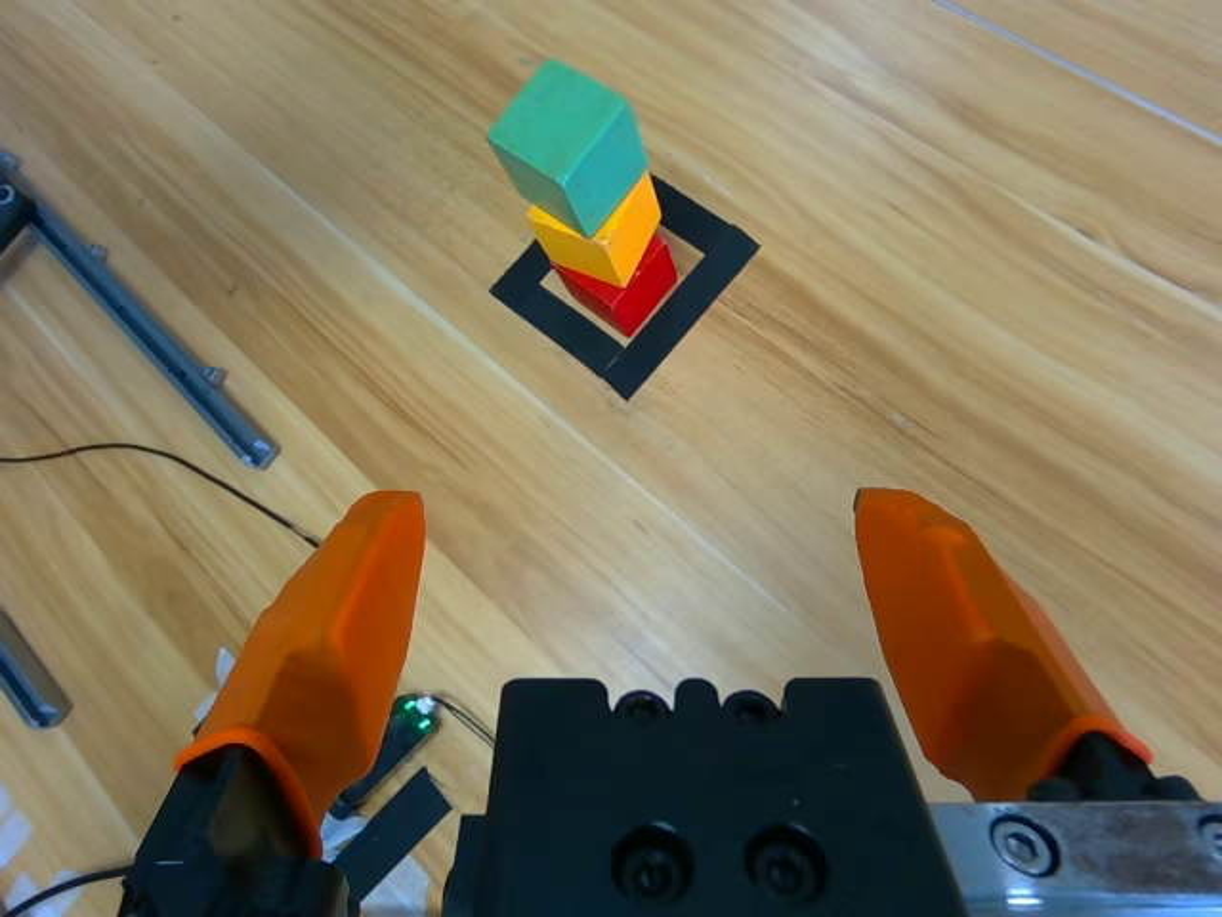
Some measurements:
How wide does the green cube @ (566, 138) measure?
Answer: about 2.1 in
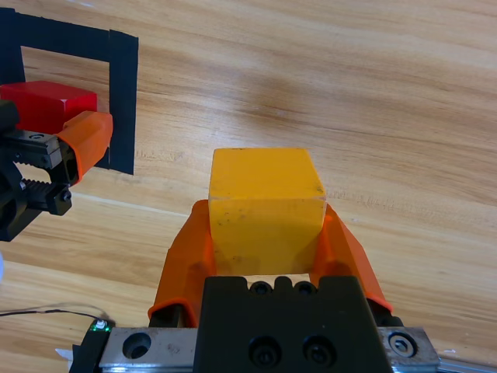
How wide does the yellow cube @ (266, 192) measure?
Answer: about 1.7 in
